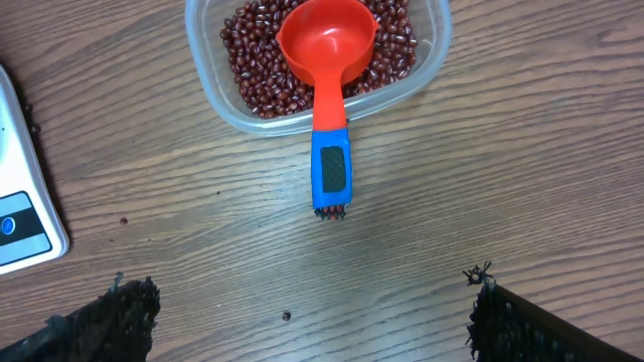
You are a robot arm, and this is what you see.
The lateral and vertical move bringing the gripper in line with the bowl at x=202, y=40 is 7.6 cm to the left and 6.6 cm up.
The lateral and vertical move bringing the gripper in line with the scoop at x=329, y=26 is 0.6 cm to the right and 7.4 cm up.
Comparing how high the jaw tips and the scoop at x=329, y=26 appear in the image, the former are lower.
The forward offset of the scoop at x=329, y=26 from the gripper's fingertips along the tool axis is 19.2 cm.
